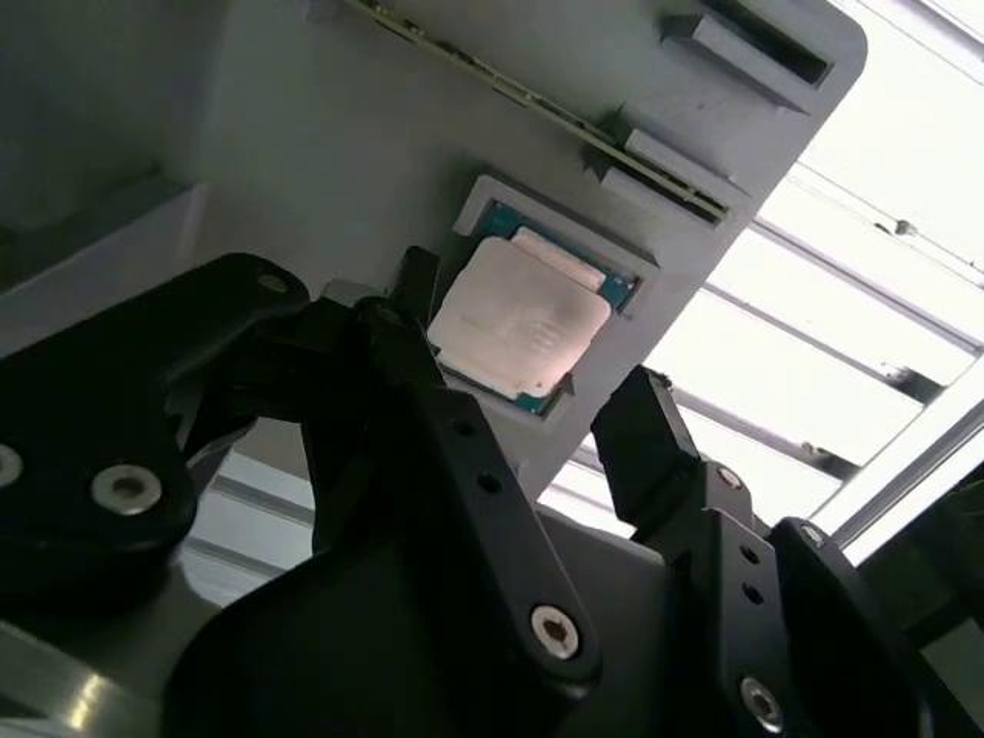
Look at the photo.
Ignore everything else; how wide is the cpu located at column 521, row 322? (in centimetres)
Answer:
4cm
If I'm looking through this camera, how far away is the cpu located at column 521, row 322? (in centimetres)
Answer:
18cm
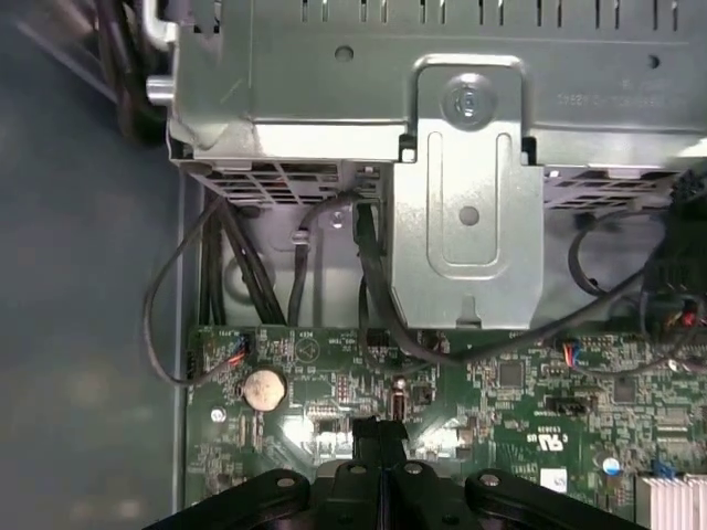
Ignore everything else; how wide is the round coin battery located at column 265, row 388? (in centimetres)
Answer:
2cm
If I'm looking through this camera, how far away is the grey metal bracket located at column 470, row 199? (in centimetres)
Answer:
14cm
